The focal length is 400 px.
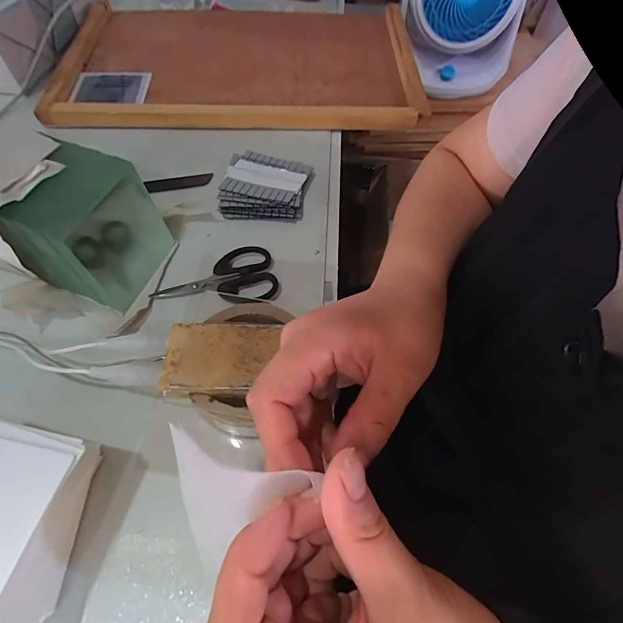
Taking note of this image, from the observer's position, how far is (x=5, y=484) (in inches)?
8.34

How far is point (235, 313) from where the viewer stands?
308 millimetres

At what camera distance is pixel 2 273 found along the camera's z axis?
0.361m

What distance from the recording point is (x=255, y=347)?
0.930 ft

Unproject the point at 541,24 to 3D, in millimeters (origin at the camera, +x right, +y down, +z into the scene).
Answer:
(572, -716, 984)

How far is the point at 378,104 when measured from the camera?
0.498 meters

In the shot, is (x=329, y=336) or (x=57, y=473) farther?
(x=57, y=473)

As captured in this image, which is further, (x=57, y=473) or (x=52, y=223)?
(x=52, y=223)

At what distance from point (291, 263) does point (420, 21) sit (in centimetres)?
64.3

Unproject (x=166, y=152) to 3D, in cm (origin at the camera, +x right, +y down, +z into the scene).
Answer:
(-18.7, -20.5, 50.8)

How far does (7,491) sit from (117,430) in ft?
0.269

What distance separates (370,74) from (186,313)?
43.7cm

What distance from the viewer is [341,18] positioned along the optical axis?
658mm

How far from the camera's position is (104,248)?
40.7cm

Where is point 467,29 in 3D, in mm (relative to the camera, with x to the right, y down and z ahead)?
(285, -514, 720)

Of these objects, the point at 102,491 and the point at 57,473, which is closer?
the point at 57,473

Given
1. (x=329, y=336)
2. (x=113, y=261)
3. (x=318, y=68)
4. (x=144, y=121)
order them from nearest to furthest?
(x=329, y=336) → (x=113, y=261) → (x=144, y=121) → (x=318, y=68)

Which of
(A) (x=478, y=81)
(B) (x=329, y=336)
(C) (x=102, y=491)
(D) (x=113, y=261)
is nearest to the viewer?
(B) (x=329, y=336)

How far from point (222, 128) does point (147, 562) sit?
1.480 feet

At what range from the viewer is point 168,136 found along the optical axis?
49.1 centimetres

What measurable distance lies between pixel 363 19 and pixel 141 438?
710 mm

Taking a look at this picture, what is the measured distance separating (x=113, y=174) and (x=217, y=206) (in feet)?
0.382

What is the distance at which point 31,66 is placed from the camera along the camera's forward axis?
53.2 cm
